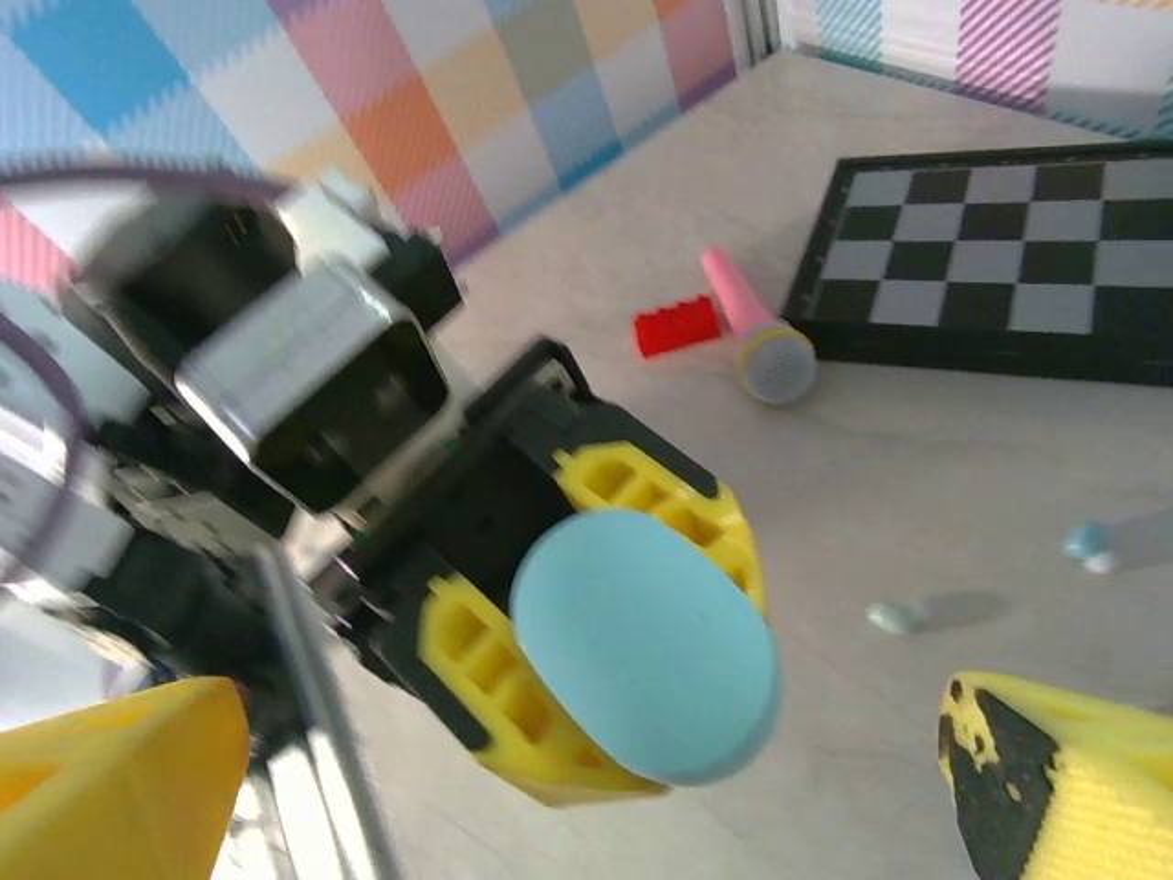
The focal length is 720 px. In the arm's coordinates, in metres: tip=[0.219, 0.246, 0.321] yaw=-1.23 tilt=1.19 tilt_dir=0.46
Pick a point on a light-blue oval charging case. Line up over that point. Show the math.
Light-blue oval charging case: pixel (649, 646)
Going straight down, the gripper lands at: (664, 801)
Gap right in the picture ~ 0.000 m
Gap up in the picture ~ 0.025 m
Picture right, in the arm's axes = (cos(yaw), sin(yaw)) = (cos(-1.23), sin(-1.23)) = (0.334, -0.942)
Picture up, in the arm's axes = (-sin(yaw), cos(yaw)) = (0.942, 0.334)
Move = gap right * picture right + gap up * picture up = 0.000 * (0.334, -0.942) + 0.025 * (0.942, 0.334) = (0.024, 0.008) m
Target = tip + move = (0.219, 0.246) + (0.024, 0.008) = (0.243, 0.254) m
Distance to move = sqrt(0.024**2 + 0.008**2) = 0.025 m
Lined up before the move (within 0.02 m)? 0.025 >= 0.02, so no
